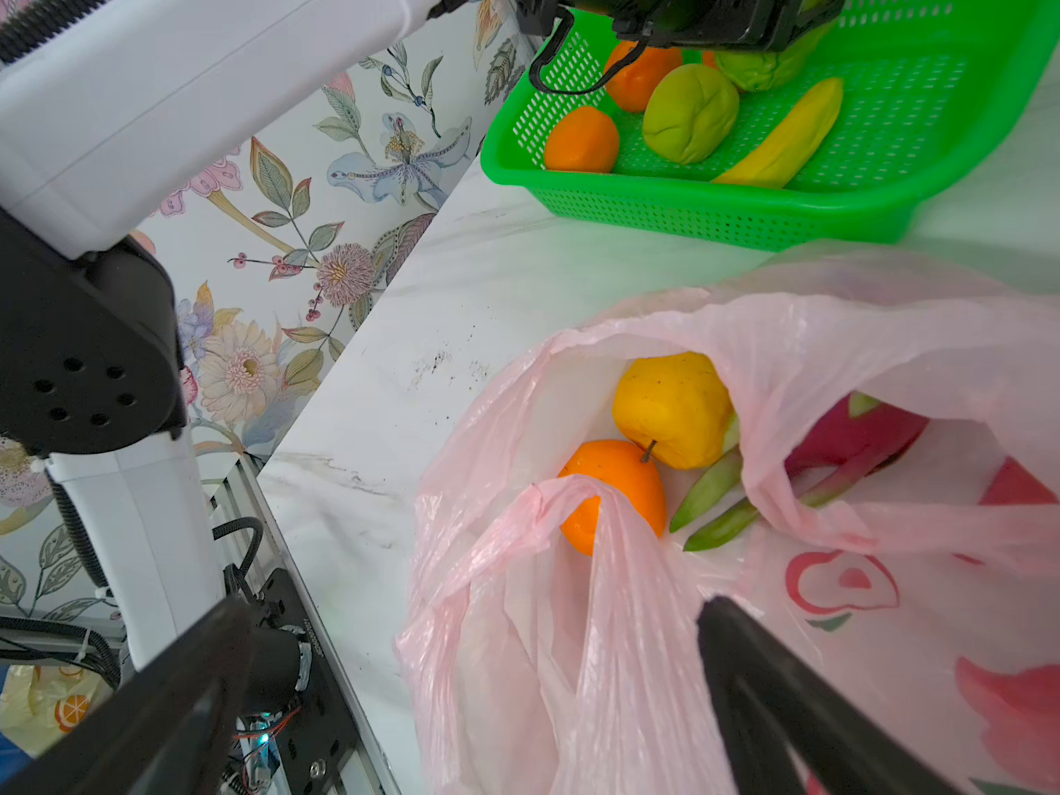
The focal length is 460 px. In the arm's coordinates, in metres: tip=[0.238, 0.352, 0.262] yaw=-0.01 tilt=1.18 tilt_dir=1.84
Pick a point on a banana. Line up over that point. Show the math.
Banana: pixel (785, 138)
Spot straight below the gripper: (622, 660)
Error right in the picture ≈ 0.155 m
Error up in the picture ≈ 0.310 m
Picture right, in the arm's axes = (cos(yaw), sin(yaw)) = (cos(-0.01), sin(-0.01)) = (1.000, -0.010)
Picture up, in the arm's axes = (-sin(yaw), cos(yaw)) = (0.010, 1.000)
Move = error right × picture right + error up × picture up = 0.155 × (1.000, -0.010) + 0.310 × (0.010, 1.000) = (0.158, 0.308) m
Target = tip + move = (0.238, 0.352) + (0.158, 0.308) = (0.396, 0.660) m
Length of the move = √(0.158² + 0.308²) = 0.346 m
Lined up before moving (within 0.02 m)? 0.346 ≥ 0.02, so no
